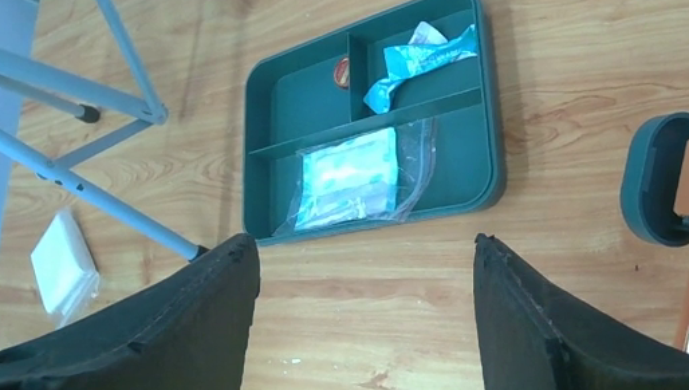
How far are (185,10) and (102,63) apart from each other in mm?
149

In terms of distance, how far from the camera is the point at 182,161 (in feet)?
1.87

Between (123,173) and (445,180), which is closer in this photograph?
(445,180)

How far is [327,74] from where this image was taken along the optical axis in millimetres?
470

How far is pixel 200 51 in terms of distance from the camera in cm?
58.4

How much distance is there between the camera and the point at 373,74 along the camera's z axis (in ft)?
1.43

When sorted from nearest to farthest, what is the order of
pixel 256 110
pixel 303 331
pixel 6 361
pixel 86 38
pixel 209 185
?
pixel 6 361
pixel 303 331
pixel 256 110
pixel 209 185
pixel 86 38

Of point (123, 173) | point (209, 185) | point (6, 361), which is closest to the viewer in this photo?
point (6, 361)

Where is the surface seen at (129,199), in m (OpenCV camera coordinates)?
(-0.222, 0.004, 0.611)

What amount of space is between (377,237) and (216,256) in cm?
29.3

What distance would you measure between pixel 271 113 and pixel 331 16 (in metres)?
0.10

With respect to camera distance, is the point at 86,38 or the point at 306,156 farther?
the point at 86,38

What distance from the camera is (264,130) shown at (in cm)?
49.2

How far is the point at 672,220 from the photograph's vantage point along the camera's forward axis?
194 millimetres

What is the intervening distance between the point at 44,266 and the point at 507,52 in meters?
0.55

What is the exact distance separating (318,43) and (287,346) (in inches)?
9.30

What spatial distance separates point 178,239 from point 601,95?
0.34 metres

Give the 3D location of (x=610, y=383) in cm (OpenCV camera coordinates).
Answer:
(2.5, 1.8, 5.2)

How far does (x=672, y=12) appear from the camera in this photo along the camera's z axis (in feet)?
1.04

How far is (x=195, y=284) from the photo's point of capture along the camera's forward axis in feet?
0.36

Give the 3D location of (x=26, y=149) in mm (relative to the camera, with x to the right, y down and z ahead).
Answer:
(-223, -32, 416)

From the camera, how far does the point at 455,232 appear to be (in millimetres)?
379

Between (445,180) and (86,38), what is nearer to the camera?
(445,180)
